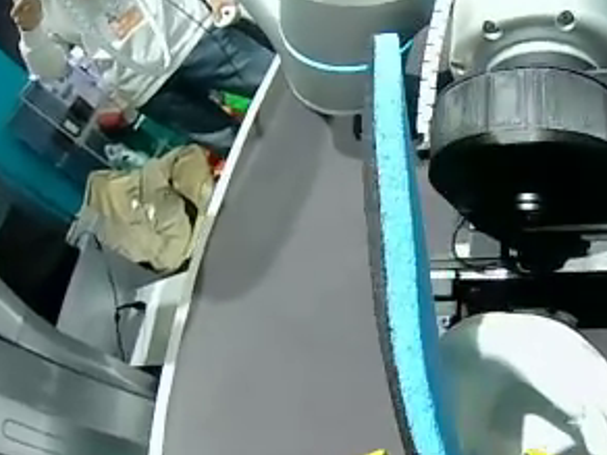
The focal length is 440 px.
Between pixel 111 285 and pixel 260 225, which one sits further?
pixel 111 285

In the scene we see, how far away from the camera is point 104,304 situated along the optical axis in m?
1.04

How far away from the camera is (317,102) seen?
1.114 feet

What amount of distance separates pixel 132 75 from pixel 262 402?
1.12 metres

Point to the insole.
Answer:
(416,439)

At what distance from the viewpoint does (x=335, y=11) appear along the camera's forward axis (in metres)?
0.24

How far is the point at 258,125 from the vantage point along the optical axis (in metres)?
0.57

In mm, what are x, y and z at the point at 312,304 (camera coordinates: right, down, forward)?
(6, 56, 324)

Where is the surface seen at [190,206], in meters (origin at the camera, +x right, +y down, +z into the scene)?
(-0.473, -0.095, 1.788)

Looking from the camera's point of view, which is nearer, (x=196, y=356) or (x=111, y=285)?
(x=196, y=356)

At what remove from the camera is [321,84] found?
1.024 feet

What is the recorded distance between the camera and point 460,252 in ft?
0.62

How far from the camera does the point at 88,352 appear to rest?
2.275ft

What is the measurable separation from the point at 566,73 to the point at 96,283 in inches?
44.38

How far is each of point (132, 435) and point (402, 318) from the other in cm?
69.4

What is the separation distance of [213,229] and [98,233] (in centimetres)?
76.4

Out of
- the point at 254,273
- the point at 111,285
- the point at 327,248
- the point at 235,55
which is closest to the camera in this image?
the point at 327,248

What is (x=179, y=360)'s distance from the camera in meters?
0.42
